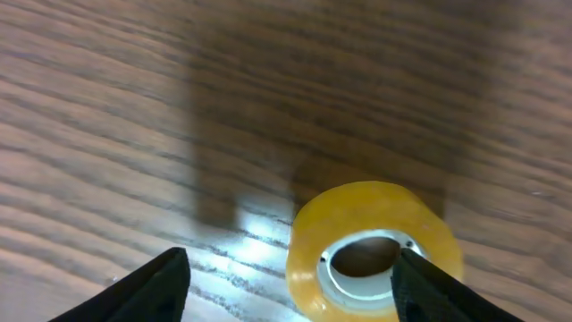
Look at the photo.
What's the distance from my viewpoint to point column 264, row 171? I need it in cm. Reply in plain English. Point column 264, row 171 sits about 10.9 centimetres away.
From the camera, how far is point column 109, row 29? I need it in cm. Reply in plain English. It's roughly 10.0 centimetres from the lens.
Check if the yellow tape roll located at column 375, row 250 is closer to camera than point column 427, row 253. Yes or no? No.
